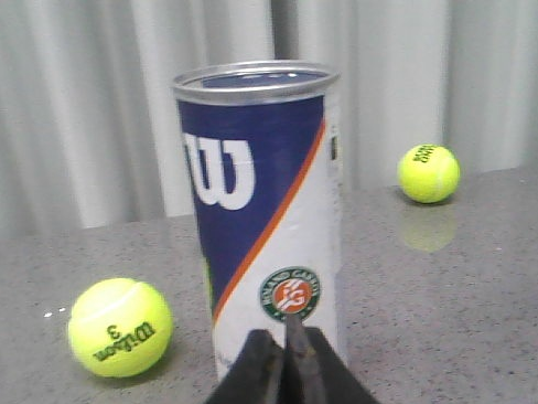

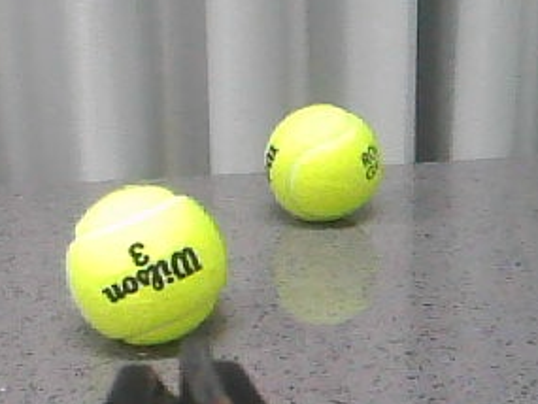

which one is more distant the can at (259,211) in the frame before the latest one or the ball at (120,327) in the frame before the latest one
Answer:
ball
